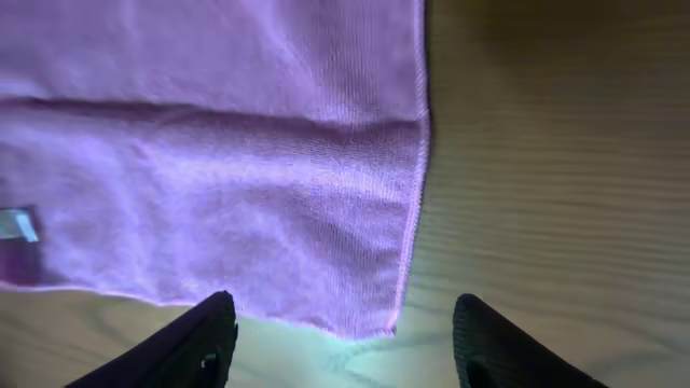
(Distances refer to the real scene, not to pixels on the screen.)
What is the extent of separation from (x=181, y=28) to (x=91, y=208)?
0.14 m

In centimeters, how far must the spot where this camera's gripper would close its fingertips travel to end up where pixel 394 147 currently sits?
11.0

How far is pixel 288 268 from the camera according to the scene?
0.713 ft

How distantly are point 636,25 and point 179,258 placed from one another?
0.903 feet

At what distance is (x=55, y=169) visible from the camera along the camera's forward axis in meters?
0.23

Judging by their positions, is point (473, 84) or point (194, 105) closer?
point (473, 84)

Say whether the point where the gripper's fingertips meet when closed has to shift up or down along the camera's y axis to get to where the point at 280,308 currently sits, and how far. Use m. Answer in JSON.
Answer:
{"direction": "down", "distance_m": 0.041}

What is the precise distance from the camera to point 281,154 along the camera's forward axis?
0.20m

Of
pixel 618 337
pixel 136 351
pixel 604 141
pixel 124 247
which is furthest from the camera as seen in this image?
pixel 124 247

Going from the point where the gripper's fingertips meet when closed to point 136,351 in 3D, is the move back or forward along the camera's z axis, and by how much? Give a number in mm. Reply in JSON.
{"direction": "back", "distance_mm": 34}

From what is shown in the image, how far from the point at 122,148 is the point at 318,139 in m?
0.13

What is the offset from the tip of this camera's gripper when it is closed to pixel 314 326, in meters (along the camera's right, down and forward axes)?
(-0.018, 0.051, 0.130)

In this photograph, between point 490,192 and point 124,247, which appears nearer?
point 490,192

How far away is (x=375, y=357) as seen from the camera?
222mm

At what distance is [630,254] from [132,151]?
0.29 m

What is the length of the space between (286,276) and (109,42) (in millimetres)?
173

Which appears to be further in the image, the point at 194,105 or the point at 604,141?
the point at 194,105

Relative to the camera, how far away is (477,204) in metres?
0.18

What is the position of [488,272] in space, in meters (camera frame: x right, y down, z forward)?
(0.081, 0.044, 0.192)

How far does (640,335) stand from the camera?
0.18 metres

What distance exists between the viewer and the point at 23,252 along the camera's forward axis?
0.843 ft

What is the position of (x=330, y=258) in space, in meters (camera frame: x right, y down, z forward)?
(-0.007, 0.039, 0.210)

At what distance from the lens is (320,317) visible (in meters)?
0.22

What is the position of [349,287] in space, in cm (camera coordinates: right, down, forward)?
(0.5, 5.7, 21.2)

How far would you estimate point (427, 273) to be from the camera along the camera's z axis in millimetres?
200

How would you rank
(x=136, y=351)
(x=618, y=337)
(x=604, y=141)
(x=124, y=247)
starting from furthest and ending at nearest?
(x=124, y=247) → (x=618, y=337) → (x=604, y=141) → (x=136, y=351)

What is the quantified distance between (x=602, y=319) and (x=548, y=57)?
14.1 centimetres
